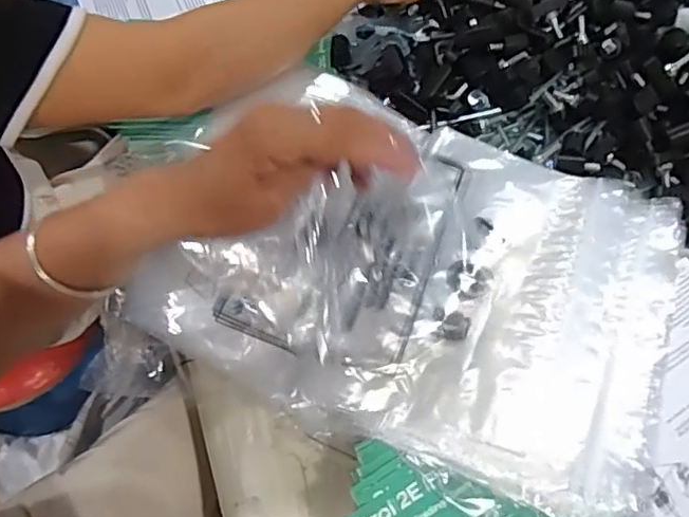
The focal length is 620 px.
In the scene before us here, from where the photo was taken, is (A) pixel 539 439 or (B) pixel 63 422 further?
(B) pixel 63 422

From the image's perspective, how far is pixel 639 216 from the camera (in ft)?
1.516

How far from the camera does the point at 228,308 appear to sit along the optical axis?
480 millimetres

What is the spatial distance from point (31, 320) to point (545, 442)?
1.029 ft

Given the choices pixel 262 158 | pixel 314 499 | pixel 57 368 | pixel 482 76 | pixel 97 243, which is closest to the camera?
pixel 262 158

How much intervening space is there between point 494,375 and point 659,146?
11.26 inches

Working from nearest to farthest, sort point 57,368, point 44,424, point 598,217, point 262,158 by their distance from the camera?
point 262,158, point 598,217, point 57,368, point 44,424

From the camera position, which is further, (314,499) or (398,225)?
(398,225)

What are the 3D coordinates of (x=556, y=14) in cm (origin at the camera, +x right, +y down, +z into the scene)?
(19.4, -22.3, 55.7)

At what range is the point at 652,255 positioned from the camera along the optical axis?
44.4cm

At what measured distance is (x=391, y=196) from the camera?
0.491m

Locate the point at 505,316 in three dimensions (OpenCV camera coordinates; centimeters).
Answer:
(11.2, 4.0, 42.7)

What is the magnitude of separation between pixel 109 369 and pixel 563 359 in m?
0.839

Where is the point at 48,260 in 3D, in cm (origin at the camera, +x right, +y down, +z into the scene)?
(-17.2, 0.1, 36.5)

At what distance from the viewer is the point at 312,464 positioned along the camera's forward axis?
43.1 cm

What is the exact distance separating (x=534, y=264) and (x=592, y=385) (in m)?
0.102

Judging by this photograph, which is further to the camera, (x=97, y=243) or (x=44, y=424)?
(x=44, y=424)

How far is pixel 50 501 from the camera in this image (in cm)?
52.6

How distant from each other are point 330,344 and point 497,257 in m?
0.140

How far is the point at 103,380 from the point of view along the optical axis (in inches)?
40.37

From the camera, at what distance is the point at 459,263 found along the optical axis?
0.463m

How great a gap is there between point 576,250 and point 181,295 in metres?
0.302

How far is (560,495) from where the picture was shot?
14.05 inches
